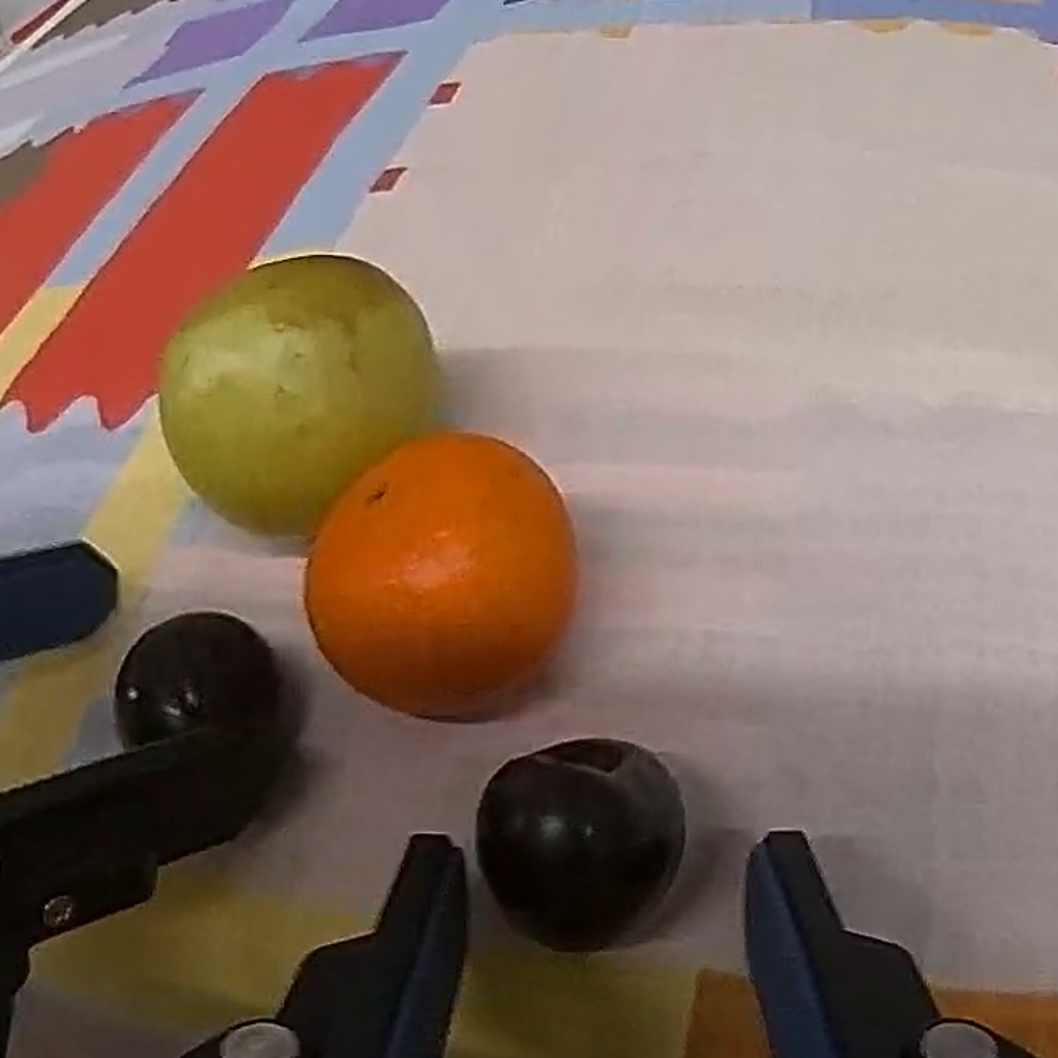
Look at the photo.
Compared with the spot now at the image centre, does the green apple slip out of the picture later or earlier when the camera turns left?
Answer: later
Which way should I slide the crop box to centre the green apple, left or right?
Answer: left
If the photo were rotated 90 degrees clockwise, which would be further right: the orange located at [443, 573] or the green apple?
Answer: the green apple
